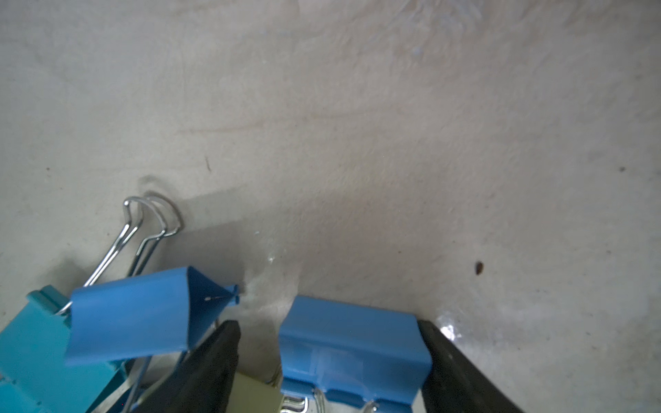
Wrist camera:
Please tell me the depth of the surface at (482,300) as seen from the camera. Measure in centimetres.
9.3 centimetres.
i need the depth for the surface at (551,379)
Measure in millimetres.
94 millimetres.
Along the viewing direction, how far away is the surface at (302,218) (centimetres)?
9.8 centimetres.
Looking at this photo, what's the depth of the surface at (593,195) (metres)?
0.083 metres.
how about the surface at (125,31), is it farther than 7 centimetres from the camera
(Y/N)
Y.
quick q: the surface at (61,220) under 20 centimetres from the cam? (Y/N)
Y.
